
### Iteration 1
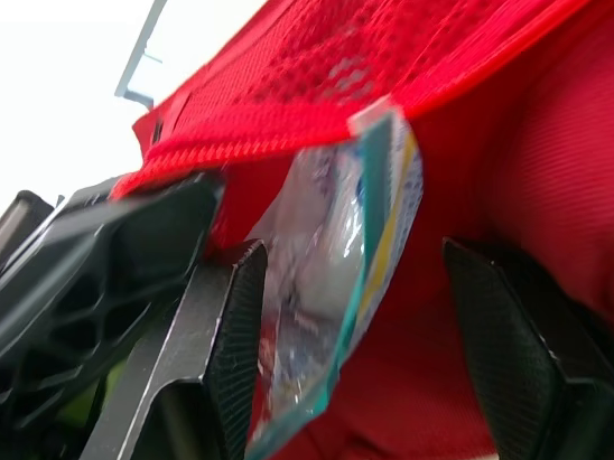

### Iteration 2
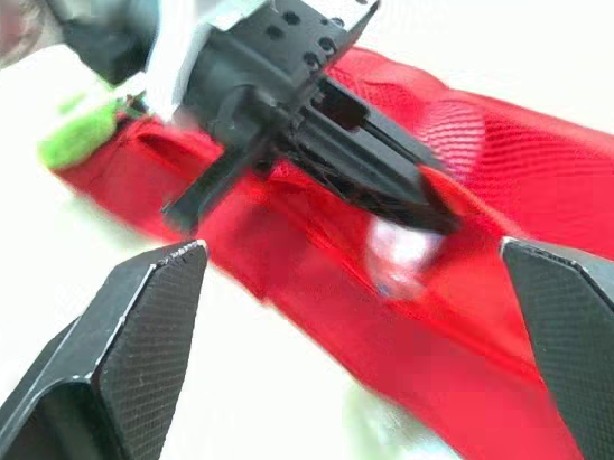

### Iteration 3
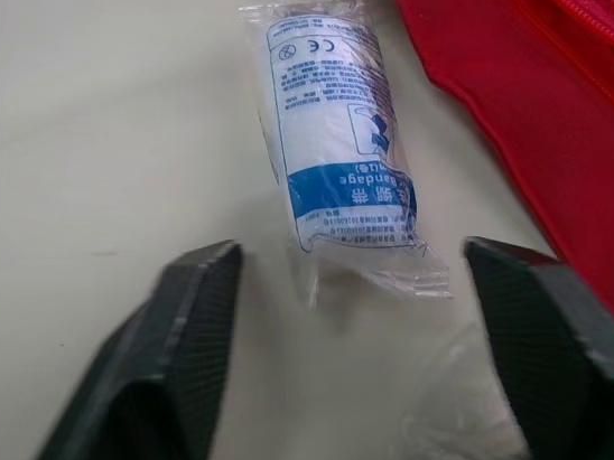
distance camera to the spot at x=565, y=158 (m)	0.124
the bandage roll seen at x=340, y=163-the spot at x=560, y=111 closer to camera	bandage roll seen at x=340, y=163
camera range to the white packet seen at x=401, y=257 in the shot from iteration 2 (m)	0.183
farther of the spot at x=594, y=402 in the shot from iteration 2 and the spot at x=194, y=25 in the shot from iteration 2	spot at x=194, y=25 in the shot from iteration 2
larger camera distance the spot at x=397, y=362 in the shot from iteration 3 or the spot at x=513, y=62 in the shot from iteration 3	spot at x=513, y=62 in the shot from iteration 3
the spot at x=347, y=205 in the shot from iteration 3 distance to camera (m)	0.101
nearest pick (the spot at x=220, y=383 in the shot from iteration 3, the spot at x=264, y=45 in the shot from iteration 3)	spot at x=220, y=383 in the shot from iteration 3
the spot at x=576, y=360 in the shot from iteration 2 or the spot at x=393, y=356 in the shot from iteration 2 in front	spot at x=576, y=360 in the shot from iteration 2
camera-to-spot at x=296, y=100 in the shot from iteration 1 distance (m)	0.097
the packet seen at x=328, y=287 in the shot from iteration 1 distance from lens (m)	0.092
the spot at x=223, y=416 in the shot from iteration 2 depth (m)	0.166
